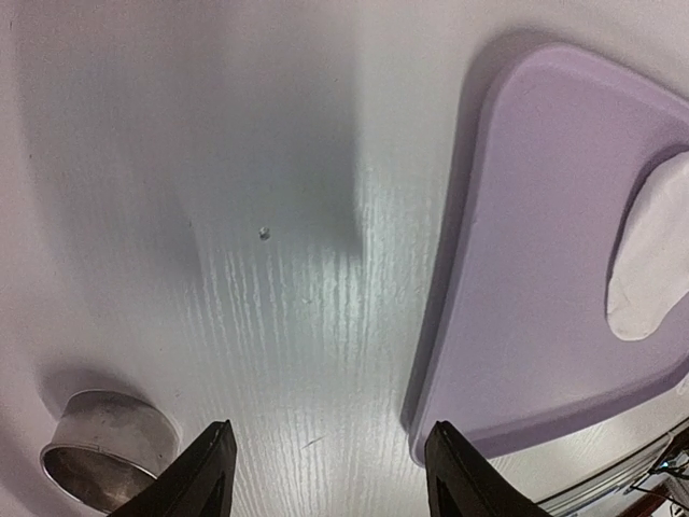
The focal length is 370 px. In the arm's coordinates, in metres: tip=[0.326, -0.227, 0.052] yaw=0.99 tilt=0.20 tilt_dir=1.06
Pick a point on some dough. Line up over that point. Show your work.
Dough: at (649, 280)
Going straight down, the gripper lands at: (309, 327)
Gap right in the picture ≈ 0.198 m
Gap up in the picture ≈ 0.003 m
Picture right, in the arm's axes = (cos(yaw), sin(yaw)) = (cos(0.99), sin(0.99)) = (0.549, 0.836)
Picture up, in the arm's axes = (-sin(yaw), cos(yaw)) = (-0.836, 0.549)
Move = gap right × picture right + gap up × picture up = 0.198 × (0.549, 0.836) + 0.003 × (-0.836, 0.549) = (0.106, 0.167) m
Target = tip + move = (0.326, -0.227) + (0.106, 0.167) = (0.432, -0.060) m
Distance to move = √(0.106² + 0.167²) = 0.198 m
Lined up before the move (within 0.02 m)? 0.198 ≥ 0.02, so no
